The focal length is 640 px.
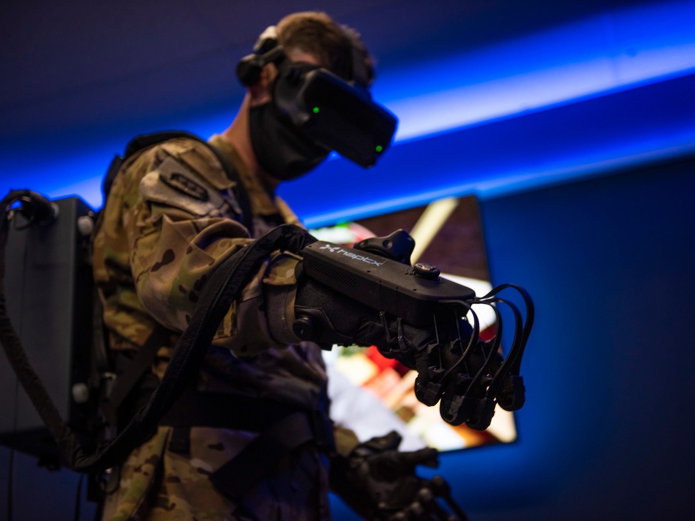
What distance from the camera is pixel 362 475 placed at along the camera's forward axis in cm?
144

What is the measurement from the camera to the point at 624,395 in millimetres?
2546

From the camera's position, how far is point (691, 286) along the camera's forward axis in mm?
2611

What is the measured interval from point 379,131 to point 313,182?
1598 mm

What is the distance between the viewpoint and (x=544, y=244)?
286cm

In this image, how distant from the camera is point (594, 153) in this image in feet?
9.19

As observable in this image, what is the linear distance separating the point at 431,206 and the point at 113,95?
1.42 m

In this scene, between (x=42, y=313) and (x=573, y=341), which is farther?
(x=573, y=341)

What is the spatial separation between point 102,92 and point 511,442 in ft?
6.88

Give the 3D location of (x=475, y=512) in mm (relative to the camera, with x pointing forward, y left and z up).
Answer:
(2592, -523, -1029)

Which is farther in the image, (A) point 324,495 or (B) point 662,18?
(B) point 662,18

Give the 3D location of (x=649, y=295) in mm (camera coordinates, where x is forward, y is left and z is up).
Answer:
(2647, -1263, -147)

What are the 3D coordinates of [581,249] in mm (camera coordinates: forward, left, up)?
(2793, -1030, 50)

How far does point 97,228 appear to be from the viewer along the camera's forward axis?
4.30 feet

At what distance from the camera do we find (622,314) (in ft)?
8.70

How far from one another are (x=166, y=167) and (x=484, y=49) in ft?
5.45

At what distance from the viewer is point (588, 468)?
2.49 m

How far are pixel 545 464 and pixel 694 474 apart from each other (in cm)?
53

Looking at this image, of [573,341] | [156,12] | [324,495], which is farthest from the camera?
[573,341]

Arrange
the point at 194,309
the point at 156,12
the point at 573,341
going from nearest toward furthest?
the point at 194,309
the point at 156,12
the point at 573,341

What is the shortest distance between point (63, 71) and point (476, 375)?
2.22 meters

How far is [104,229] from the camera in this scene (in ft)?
4.08

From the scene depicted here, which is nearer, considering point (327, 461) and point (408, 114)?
point (327, 461)
